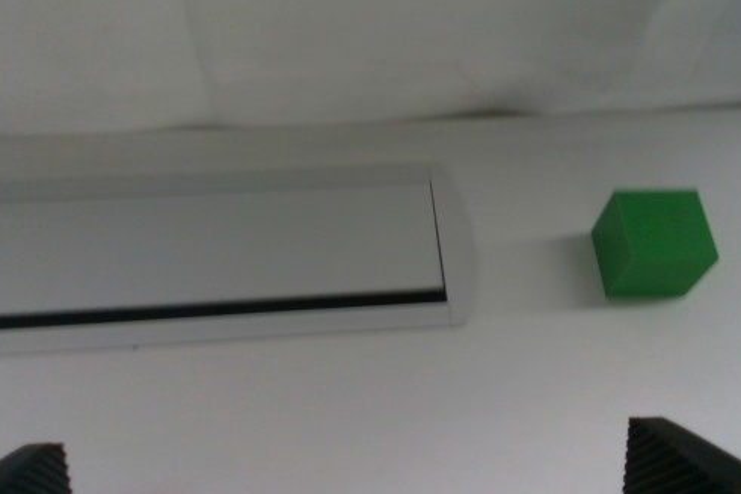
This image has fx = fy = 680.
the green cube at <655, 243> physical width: 71 millimeters.
